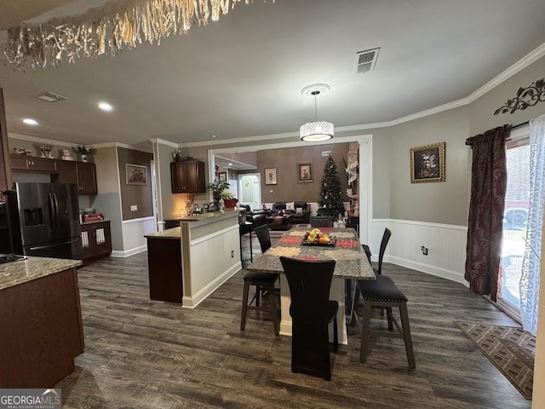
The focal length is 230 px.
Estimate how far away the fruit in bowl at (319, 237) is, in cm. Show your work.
Edges: (303, 240), (333, 241)
Real size ~ 33.2 cm
Size in the image = sqrt((333 - 303)**2 + (241 - 240)**2) = 30 px
Distance = focal length * real size / size in the image = 230 * 33.2 / 30 = 254.5 cm
